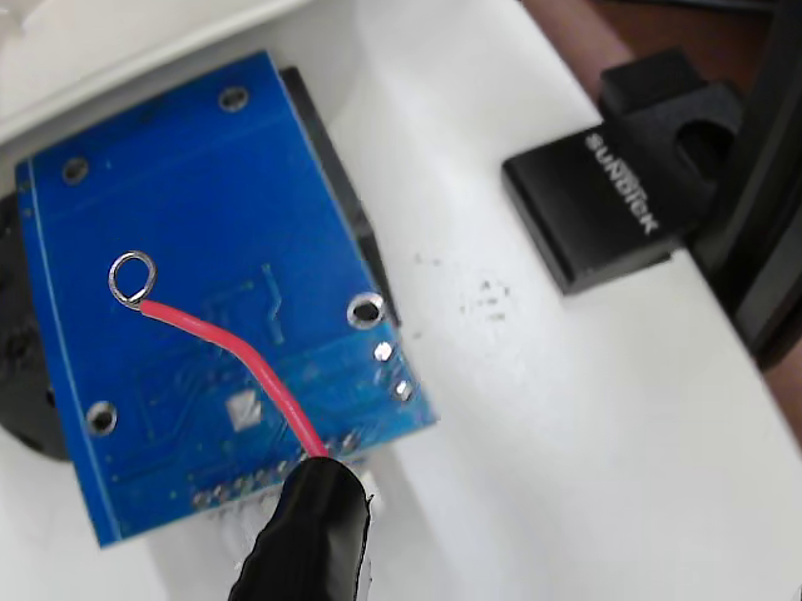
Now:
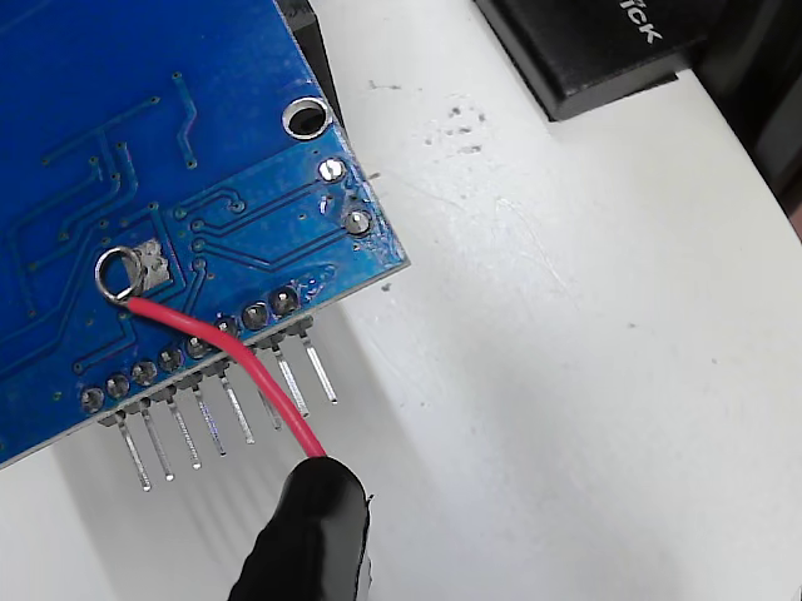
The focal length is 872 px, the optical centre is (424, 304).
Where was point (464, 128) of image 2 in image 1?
[491, 299]
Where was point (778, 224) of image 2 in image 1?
[747, 382]
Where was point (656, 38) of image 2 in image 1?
[653, 229]
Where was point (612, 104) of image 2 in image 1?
[615, 281]
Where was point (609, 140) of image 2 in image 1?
[610, 312]
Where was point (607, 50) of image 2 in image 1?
[611, 237]
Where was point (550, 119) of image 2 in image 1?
[564, 293]
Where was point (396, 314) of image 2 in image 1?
[429, 449]
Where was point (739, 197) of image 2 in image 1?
[715, 359]
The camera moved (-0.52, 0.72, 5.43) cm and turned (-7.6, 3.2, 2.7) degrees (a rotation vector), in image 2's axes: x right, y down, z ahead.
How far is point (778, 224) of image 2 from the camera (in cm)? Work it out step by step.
Same point in image 1: (747, 382)
Lens distortion: too large to triangulate
Depth ~ 21.3 cm
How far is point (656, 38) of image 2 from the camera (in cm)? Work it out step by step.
Same point in image 1: (653, 229)
Lens distortion: too large to triangulate
Depth ~ 21.1 cm
